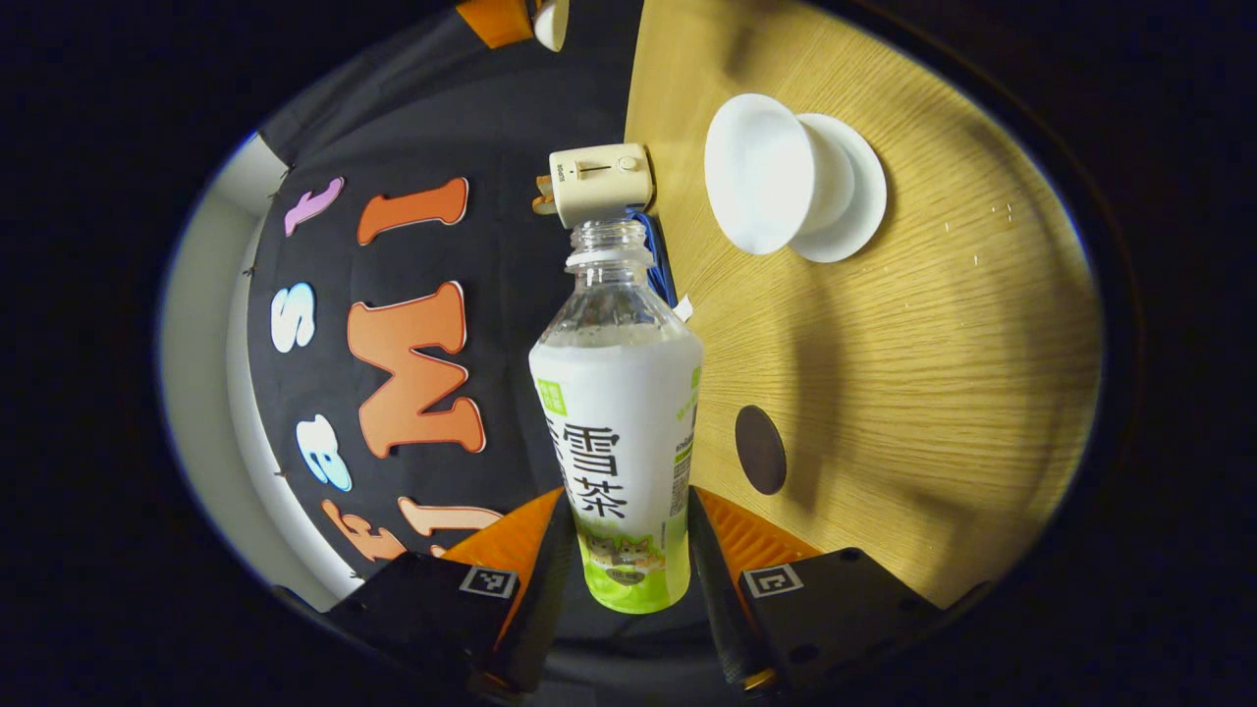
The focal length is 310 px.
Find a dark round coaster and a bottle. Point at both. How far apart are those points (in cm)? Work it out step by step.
Dark round coaster: pixel (761, 450), depth ~ 23.4 cm
Bottle: pixel (617, 352), depth ~ 8.0 cm
Offset in the image plane ~ 14.4 cm
Depth offset = 23.4 - 8.0 = 15.4 cm
Distance = sqrt(offset in the image plane**2 + depth offset**2) = sqrt(14.4**2 + 15.4**2) = 21.1 cm
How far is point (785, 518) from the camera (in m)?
0.20
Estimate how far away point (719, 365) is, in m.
0.30
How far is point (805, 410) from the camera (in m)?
0.17
